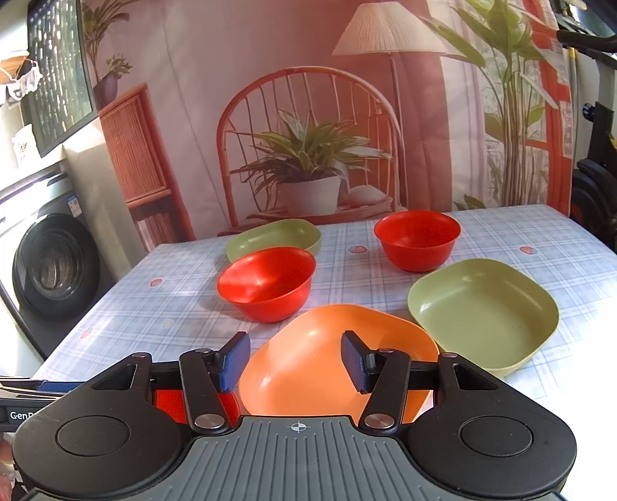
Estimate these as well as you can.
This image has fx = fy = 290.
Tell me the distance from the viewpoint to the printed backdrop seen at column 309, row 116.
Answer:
About 54.4 centimetres.
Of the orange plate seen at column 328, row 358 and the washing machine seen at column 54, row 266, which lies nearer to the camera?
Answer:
The orange plate.
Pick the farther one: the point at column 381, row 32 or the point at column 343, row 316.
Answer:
The point at column 381, row 32.
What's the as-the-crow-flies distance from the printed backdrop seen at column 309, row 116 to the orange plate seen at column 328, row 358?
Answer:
About 49.3 centimetres.
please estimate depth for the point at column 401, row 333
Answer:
About 24.4 centimetres.
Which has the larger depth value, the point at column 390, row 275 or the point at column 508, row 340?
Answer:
The point at column 390, row 275.
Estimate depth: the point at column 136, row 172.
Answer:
About 65.7 centimetres.
